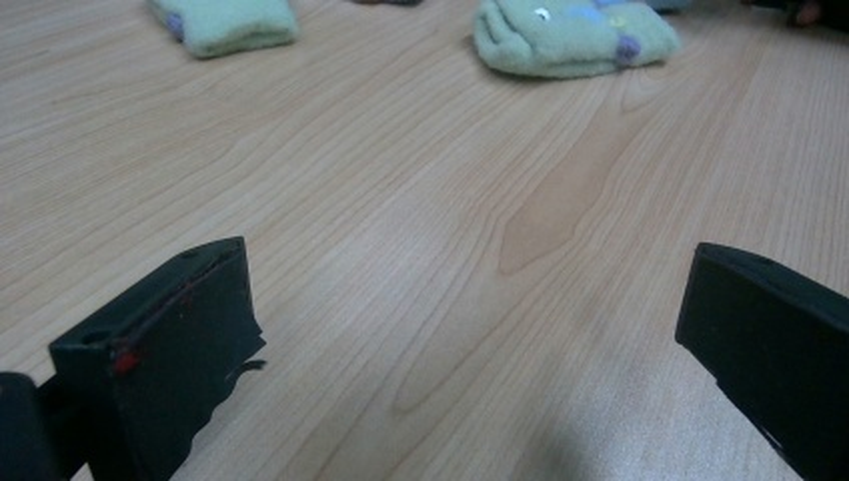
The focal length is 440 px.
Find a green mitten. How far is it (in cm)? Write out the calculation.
Location: (223, 27)
Endpoints: (169, 29), (297, 29)
Size in the image = 297 − 169 = 128 px
Actual size ≈ 7.3 cm
Distance from the camera = focal length × actual size / size in the image = 440 × 7.3 / 128 = 25.1 cm
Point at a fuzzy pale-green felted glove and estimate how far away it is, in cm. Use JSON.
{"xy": [557, 39], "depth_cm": 23.0}
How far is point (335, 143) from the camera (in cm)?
19.6
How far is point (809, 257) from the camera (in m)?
0.16
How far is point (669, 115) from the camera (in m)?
0.22
